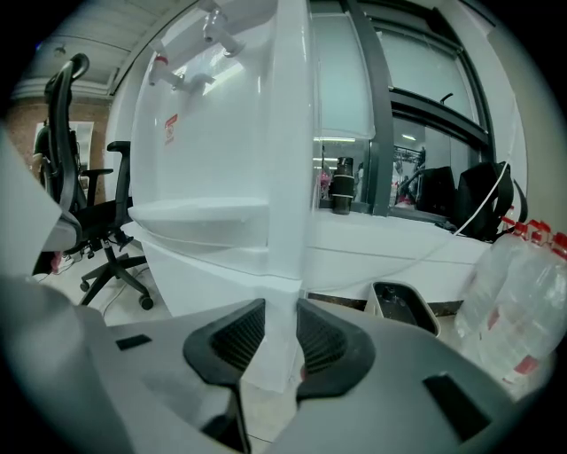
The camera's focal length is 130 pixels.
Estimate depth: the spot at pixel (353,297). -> 437 mm.
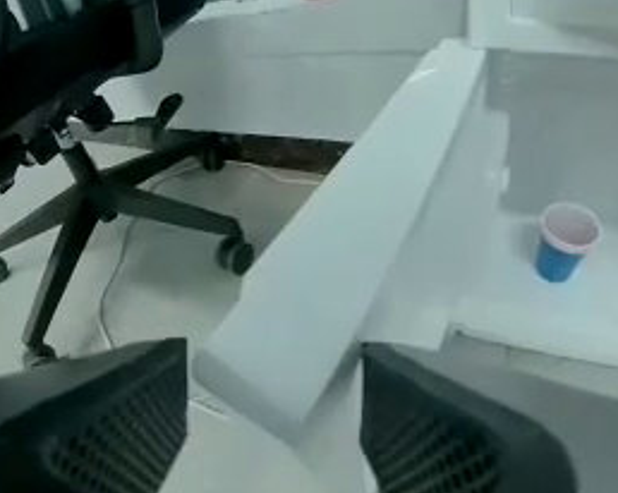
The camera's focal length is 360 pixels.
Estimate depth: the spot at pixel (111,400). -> 73 mm.
